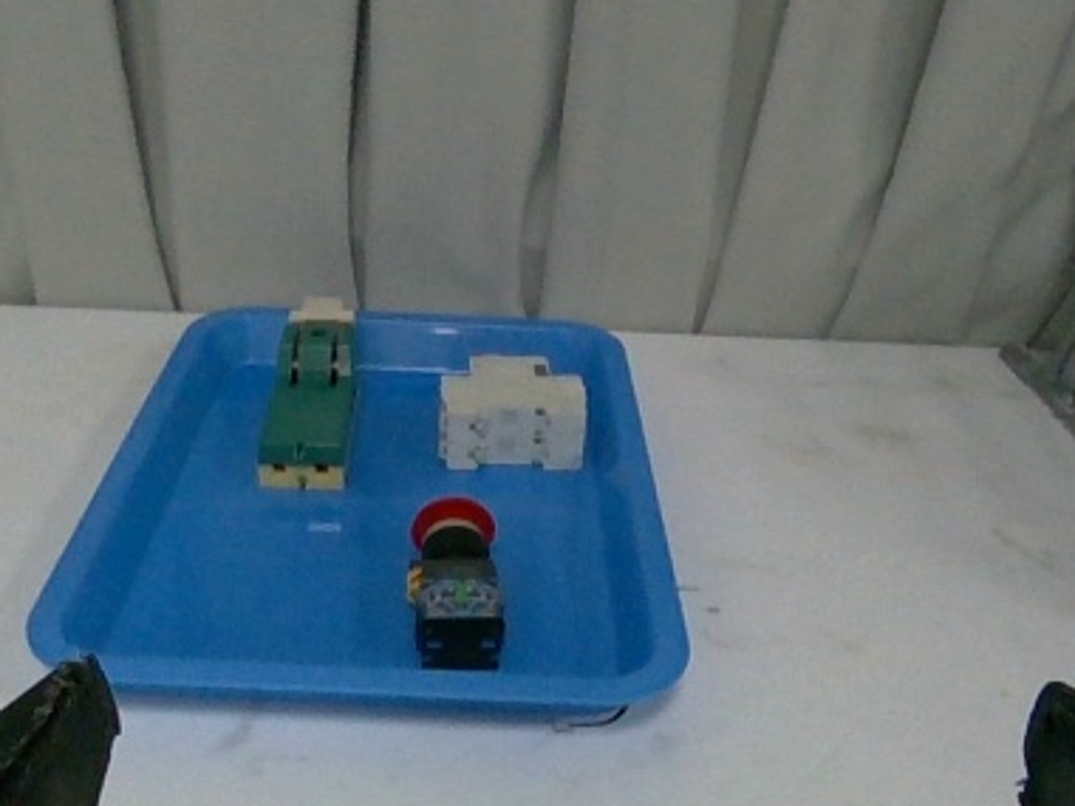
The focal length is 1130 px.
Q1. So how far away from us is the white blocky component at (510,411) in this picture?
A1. 0.592 m

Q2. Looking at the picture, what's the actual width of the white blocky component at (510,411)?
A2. 0.076 m

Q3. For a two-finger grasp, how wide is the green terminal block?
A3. 0.041 m

